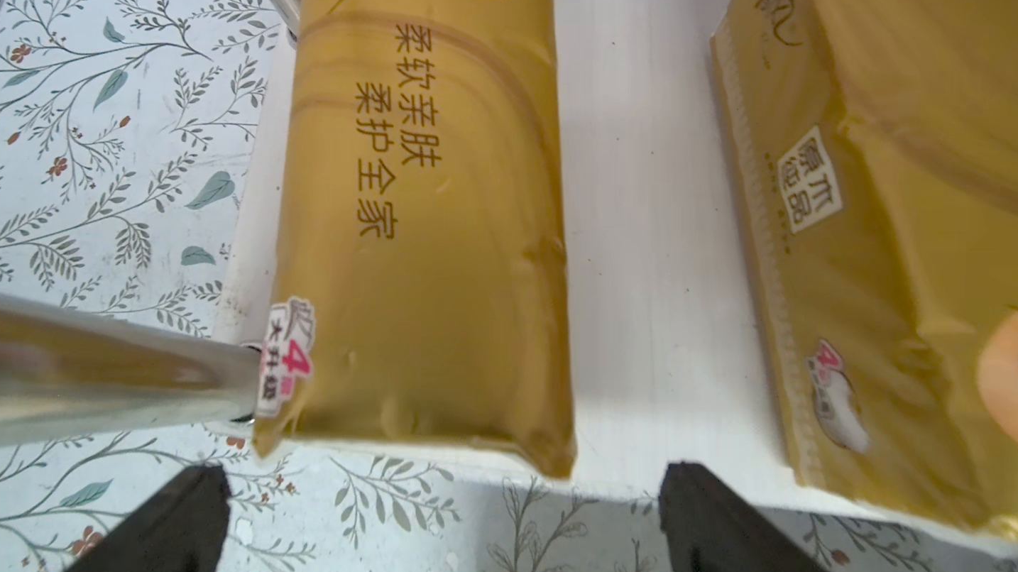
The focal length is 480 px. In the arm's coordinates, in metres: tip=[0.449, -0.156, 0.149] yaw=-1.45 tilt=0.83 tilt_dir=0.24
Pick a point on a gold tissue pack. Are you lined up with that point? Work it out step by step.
Gold tissue pack: pixel (940, 45)
Going straight down, the gripper lands at: (494, 439)
Offset right in the picture: about 0.116 m
Offset up in the picture: about 0.089 m
Picture right, in the arm's axes = (cos(yaw), sin(yaw)) = (cos(-1.45), sin(-1.45)) = (0.121, -0.993)
Picture up, in the arm's axes = (-sin(yaw), cos(yaw)) = (0.993, 0.121)
Move = offset right * picture right + offset up * picture up = 0.116 * (0.121, -0.993) + 0.089 * (0.993, 0.121) = (0.102, -0.104) m
Target = tip + move = (0.449, -0.156) + (0.102, -0.104) = (0.551, -0.260) m
Length of the move = sqrt(0.102^2 + (-0.104)^2) = 0.146 m
Lined up (within 0.02 m)? 0.146 >= 0.02, so no
